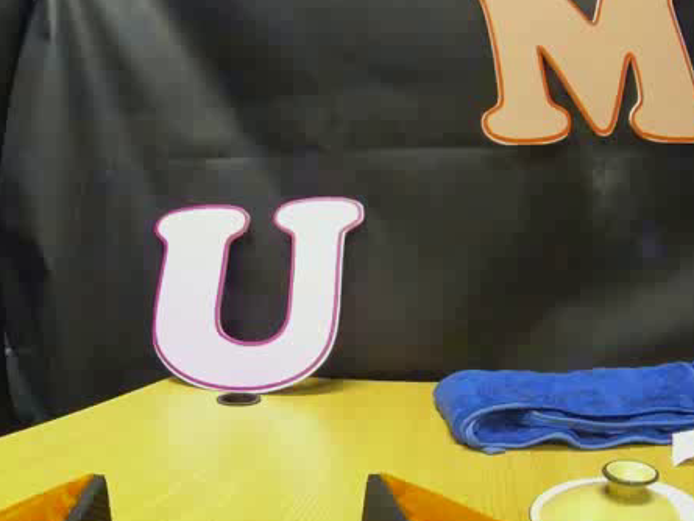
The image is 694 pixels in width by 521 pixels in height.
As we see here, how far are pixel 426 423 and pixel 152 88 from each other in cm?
66.0

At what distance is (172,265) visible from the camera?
2.246ft

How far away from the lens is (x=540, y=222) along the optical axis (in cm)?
64.3

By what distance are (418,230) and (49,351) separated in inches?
23.03

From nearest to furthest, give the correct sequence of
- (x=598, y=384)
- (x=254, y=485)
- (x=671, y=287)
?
(x=254, y=485) → (x=598, y=384) → (x=671, y=287)

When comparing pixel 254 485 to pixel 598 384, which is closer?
pixel 254 485

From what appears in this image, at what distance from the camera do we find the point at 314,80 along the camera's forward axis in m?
0.676

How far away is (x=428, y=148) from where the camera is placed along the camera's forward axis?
25.90 inches

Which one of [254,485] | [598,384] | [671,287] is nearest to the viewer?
[254,485]

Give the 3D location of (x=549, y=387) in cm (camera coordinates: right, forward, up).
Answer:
(22.3, 49.2, -14.9)

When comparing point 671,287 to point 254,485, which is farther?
point 671,287

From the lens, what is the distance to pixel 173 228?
0.693 m

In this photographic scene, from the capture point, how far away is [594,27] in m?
0.564

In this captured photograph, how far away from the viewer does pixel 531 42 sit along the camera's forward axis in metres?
0.579

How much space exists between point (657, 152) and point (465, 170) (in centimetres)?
28.8

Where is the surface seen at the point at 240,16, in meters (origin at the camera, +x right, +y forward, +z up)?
(-0.146, 0.681, 0.433)

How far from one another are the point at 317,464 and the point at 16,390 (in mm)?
554

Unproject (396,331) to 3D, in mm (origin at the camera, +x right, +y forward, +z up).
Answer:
(74, 709, -114)

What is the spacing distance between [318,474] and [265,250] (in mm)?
416

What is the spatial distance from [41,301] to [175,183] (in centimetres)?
29.4

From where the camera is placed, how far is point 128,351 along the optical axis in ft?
2.221

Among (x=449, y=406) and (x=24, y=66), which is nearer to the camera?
(x=449, y=406)

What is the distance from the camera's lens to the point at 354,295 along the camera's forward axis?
71.1 cm
